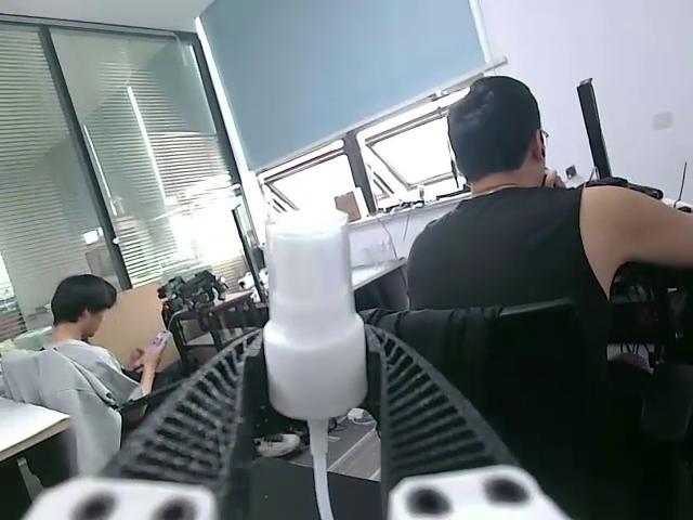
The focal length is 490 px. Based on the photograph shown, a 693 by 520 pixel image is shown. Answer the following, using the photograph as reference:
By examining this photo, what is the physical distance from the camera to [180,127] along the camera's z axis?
367.9 centimetres

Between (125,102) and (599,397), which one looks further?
(125,102)

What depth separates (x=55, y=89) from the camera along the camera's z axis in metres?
3.231

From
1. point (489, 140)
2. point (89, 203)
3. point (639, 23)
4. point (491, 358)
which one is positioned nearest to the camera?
point (491, 358)

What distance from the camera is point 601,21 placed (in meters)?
2.169

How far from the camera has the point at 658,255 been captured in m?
0.743

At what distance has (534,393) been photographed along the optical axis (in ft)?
2.326

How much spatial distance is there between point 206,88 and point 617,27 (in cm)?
280.0

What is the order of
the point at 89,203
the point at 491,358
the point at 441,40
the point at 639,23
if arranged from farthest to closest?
the point at 89,203
the point at 441,40
the point at 639,23
the point at 491,358

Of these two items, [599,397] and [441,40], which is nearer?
[599,397]

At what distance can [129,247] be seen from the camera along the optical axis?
3.399m

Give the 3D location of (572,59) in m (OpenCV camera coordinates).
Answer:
(1.067, -0.896, 2.275)

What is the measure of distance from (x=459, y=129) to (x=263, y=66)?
2.685 metres

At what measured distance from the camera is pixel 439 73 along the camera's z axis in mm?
2598

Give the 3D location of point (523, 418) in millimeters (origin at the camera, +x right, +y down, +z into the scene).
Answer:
(267, 240, 720)

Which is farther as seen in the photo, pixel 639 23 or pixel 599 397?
pixel 639 23

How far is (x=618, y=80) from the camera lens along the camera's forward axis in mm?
2177

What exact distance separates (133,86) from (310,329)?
12.809 ft

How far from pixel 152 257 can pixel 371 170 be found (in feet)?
5.442

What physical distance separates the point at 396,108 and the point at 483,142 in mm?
1993

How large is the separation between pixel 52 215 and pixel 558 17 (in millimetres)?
3076

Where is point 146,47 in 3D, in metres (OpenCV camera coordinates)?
(-1.412, -1.506, 3.606)

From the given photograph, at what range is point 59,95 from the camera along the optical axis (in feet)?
10.622
